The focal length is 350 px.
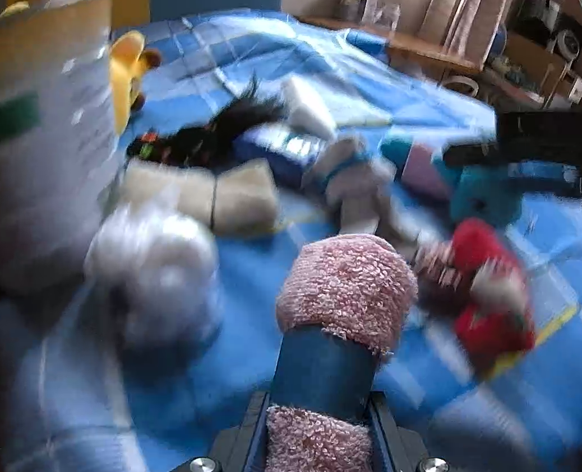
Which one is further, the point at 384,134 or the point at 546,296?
the point at 384,134

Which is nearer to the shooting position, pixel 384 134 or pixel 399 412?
pixel 399 412

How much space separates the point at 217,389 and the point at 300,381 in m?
0.07

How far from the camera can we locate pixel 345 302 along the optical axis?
0.11 m

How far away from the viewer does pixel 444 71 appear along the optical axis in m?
1.00

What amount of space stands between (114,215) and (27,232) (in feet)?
0.17

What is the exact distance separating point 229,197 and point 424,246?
13.5 cm

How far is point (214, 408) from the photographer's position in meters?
0.14

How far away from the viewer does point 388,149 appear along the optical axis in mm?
321

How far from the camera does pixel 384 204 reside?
0.24 m

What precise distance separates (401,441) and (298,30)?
70.8 cm

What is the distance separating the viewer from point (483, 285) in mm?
164

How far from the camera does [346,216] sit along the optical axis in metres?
0.25

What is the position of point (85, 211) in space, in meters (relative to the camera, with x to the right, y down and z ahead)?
(-0.119, -0.020, 0.175)

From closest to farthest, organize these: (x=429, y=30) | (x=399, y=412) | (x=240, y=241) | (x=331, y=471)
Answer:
(x=331, y=471) → (x=399, y=412) → (x=240, y=241) → (x=429, y=30)

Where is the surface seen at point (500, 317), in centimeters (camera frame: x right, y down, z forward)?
(10.9, 3.8, 15.1)

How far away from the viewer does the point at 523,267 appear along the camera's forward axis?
245mm

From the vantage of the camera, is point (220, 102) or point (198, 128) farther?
point (220, 102)

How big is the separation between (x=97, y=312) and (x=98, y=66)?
0.444 ft

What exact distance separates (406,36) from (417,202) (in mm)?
1278

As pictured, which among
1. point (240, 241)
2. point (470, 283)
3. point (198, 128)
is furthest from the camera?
point (198, 128)

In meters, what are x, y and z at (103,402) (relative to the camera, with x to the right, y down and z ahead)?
(-0.090, 0.072, 0.129)

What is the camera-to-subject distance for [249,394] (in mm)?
145
